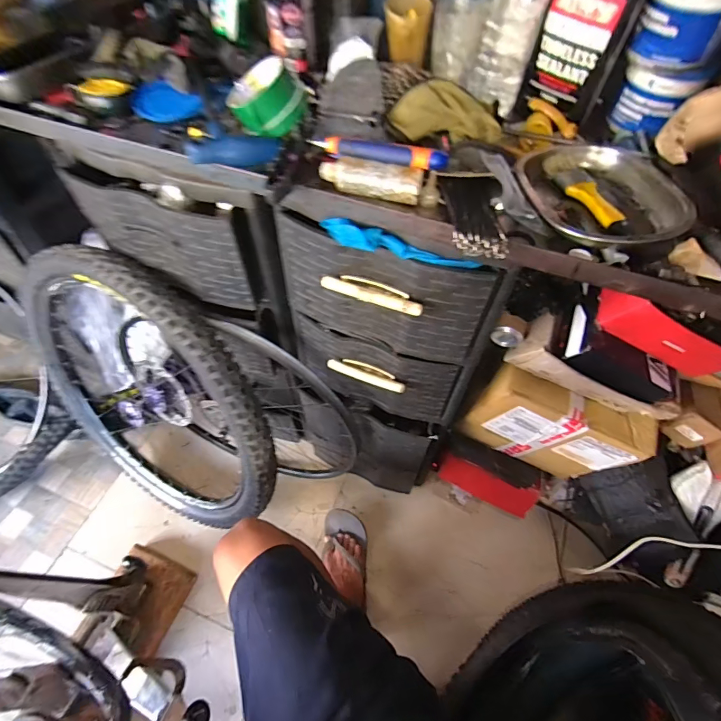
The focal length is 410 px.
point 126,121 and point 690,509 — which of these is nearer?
point 126,121

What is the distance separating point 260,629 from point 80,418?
0.842 metres

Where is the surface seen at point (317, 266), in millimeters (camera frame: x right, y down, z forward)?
(-62, -133, 584)

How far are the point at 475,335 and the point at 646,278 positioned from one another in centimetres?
22.3

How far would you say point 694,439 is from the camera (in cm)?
77.2

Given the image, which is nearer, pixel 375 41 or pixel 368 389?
pixel 375 41

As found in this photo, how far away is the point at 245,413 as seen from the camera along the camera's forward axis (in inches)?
27.77

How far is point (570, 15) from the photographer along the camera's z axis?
1.670 feet

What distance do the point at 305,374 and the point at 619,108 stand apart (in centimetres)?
62.5

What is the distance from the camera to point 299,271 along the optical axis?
0.613 meters

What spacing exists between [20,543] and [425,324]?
1199 mm

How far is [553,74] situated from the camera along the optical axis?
1.833ft

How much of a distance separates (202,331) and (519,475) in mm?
759

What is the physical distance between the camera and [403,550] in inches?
41.41

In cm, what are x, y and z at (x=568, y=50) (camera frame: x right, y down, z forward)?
(26.9, -39.9, 53.2)

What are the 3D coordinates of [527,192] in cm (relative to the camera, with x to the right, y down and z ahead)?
(19.0, -19.0, 46.5)

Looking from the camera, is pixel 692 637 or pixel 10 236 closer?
pixel 692 637

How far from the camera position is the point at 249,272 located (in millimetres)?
646

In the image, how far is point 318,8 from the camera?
2.126 ft

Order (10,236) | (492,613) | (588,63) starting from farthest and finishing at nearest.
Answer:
(492,613) → (10,236) → (588,63)

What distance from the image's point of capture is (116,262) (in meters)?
0.690

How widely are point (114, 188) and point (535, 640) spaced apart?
1.120 metres

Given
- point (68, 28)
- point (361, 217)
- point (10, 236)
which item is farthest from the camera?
point (10, 236)
